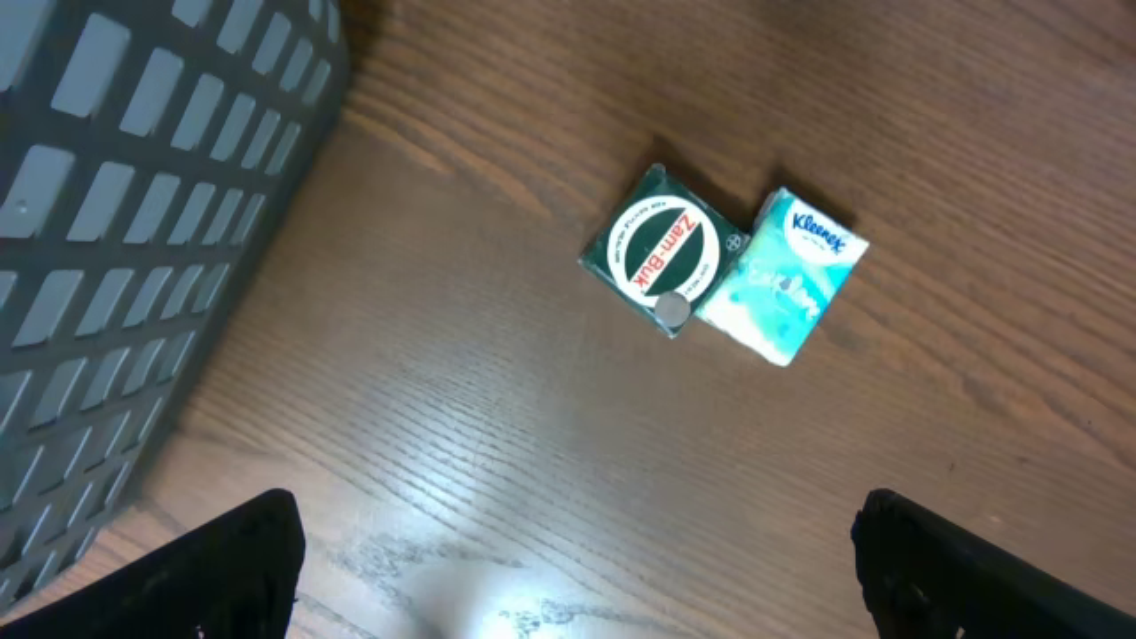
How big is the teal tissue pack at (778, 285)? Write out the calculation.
Actual size ≈ 7.3 cm
Opposite edges: (742, 342), (823, 215)
Size in pixels = √((823 − 742)² + (342 − 215)²) = 151 px
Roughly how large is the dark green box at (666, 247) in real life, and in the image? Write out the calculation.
Actual size ≈ 6.2 cm
Opposite edges: (624, 299), (704, 201)
Size in pixels = √((704 − 624)² + (299 − 201)²) = 127 px
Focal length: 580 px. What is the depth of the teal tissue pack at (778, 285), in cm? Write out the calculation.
Depth = focal length × actual size ÷ size in pixels = 580 × 7.3 ÷ 151 = 28.0 cm
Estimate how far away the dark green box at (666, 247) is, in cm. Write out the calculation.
Depth = focal length × actual size ÷ size in pixels = 580 × 6.2 ÷ 127 = 28.3 cm
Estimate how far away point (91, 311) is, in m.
0.193
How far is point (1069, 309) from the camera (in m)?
0.307
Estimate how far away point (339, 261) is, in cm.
31.3
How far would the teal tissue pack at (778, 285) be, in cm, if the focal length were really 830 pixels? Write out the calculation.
Depth = focal length × actual size ÷ size in pixels = 830 × 7.3 ÷ 151 = 40.1 cm
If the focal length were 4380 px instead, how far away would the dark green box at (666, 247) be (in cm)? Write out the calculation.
Depth = focal length × actual size ÷ size in pixels = 4380 × 6.2 ÷ 127 = 213.8 cm
